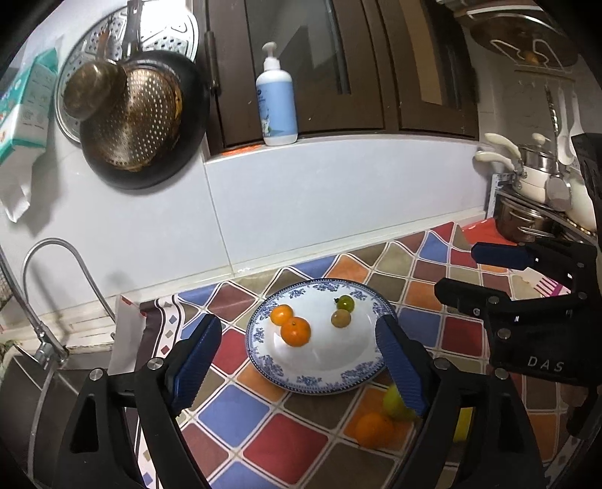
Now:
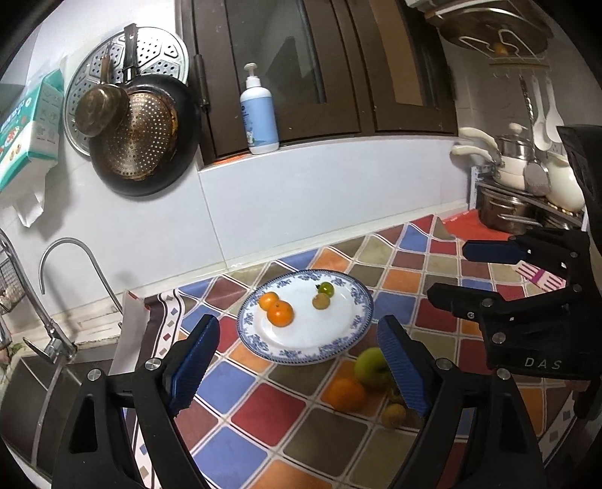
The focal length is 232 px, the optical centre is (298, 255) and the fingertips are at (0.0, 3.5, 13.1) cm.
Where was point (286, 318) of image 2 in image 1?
[303, 338]
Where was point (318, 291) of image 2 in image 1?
[338, 306]
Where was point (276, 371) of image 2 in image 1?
[293, 400]
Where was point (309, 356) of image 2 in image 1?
[331, 384]
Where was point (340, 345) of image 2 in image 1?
[365, 372]
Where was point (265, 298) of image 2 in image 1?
[278, 311]
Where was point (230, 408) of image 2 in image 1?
[241, 441]
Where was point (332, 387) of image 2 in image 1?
[357, 420]
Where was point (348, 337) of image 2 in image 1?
[373, 362]
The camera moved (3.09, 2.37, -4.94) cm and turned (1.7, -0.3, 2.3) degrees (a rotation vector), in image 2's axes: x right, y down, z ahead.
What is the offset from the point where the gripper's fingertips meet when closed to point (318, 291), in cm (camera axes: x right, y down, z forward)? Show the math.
Same point in image 1: (338, 306)
Lens distortion: small
Without the rotation = (338, 306) rotated by (-1.7, 0.3, -2.3) degrees = (342, 312)
Parallax in x = 342 − 318 = 24 px
Pixels from centre = 342 − 298 = 44 px
Depth = (focal length × move right − pixels from centre × move ahead) / parallax = (232 × 3.09 − 44 × (-4.94)) / 24 = (716.88 − (-217.36)) / 24 = 934.24 / 24 = 38.9 cm
Right of the camera ≈ 3.5 cm
Down from the camera ≈ 6.1 cm
Offset = (right, down, depth) − fingertips = (3.5, 6.1, 38.9) − (0.0, 3.5, 13.1) = (3.5, 2.6, 25.8) cm
Between the fingers? no
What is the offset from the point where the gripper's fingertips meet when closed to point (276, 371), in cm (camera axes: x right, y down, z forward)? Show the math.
Same point in image 1: (293, 400)
Lens distortion: too large to triangulate
Depth ≈ 27.9 cm
Right of the camera ≈ -2.9 cm
Down from the camera ≈ 15.3 cm
Offset = (right, down, depth) − fingertips = (-2.9, 15.3, 27.9) − (0.0, 3.5, 13.1) = (-2.9, 11.8, 14.8) cm
Between the fingers? no
